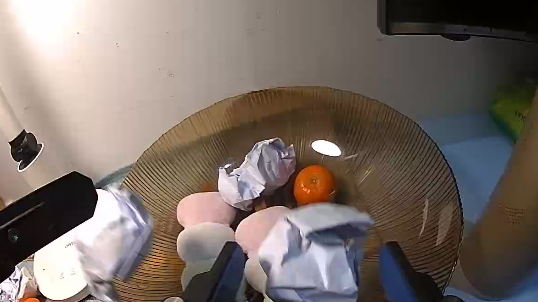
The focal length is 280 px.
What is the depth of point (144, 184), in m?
0.229
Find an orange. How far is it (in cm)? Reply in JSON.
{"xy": [314, 183], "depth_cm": 24.8}
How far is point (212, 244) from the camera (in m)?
0.213
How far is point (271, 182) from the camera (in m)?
0.243
